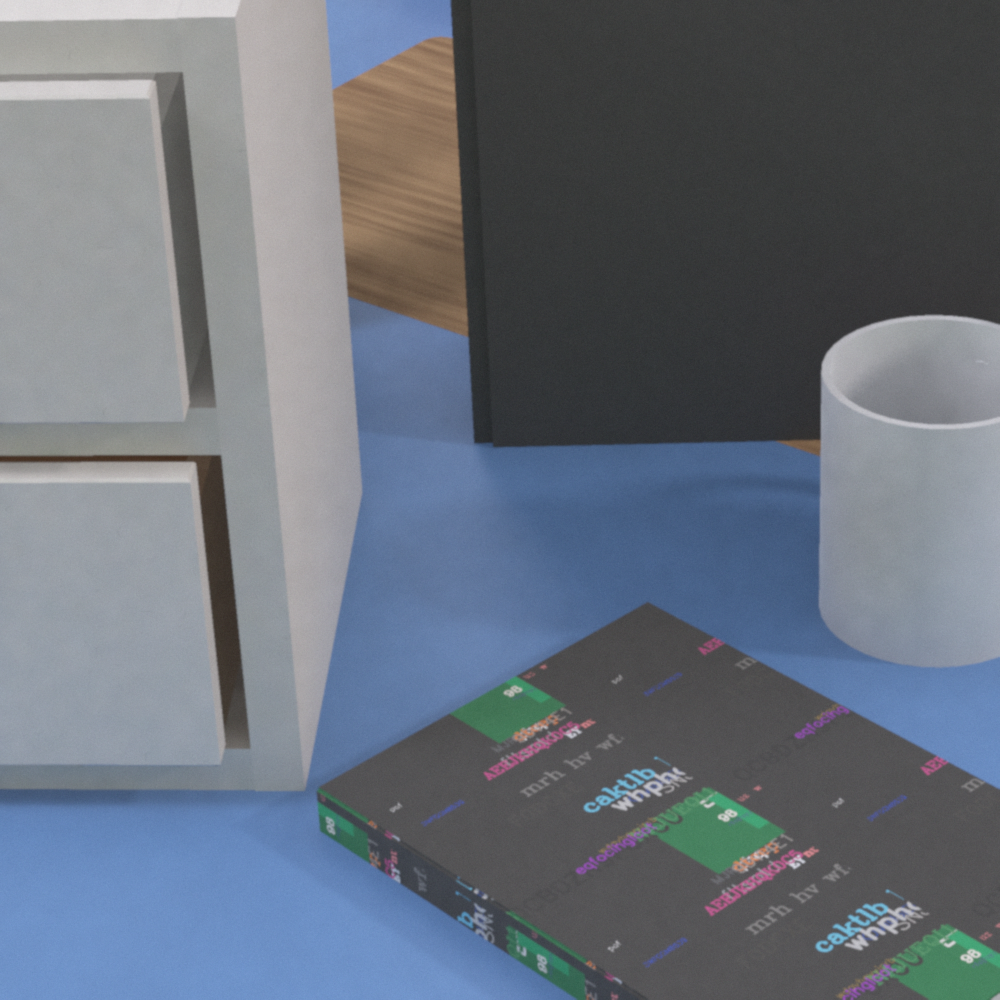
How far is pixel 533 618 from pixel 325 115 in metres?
0.20

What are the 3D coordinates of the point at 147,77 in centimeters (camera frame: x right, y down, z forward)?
(-12.7, -15.3, 118.0)

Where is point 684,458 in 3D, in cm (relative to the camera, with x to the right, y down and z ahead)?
(7.3, -1.6, 128.7)

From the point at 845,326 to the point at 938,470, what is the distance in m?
0.16

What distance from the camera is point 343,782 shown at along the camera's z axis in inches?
42.62

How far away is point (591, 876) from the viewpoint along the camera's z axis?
1034mm

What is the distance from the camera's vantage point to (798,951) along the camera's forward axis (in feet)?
3.27

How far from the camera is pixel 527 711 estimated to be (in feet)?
3.65

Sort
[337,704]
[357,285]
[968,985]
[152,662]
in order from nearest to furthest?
[968,985] < [152,662] < [337,704] < [357,285]

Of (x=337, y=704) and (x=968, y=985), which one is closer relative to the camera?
(x=968, y=985)

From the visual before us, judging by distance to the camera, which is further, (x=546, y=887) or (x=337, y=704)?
(x=337, y=704)

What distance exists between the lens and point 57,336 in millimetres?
1009

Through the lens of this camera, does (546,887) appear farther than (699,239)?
No

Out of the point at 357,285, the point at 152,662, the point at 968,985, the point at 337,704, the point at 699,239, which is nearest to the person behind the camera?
the point at 968,985

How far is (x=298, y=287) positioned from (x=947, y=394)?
25.0cm

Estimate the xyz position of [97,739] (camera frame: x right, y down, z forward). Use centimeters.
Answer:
(-13.4, 8.0, 108.9)

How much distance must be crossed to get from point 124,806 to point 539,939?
171 mm

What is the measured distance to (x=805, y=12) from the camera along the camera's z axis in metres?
1.20

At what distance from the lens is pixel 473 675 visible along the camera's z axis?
3.820ft

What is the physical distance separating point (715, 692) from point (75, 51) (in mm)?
318

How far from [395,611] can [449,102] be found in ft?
1.47

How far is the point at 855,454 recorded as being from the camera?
1128mm

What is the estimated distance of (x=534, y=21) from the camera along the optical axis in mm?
1205
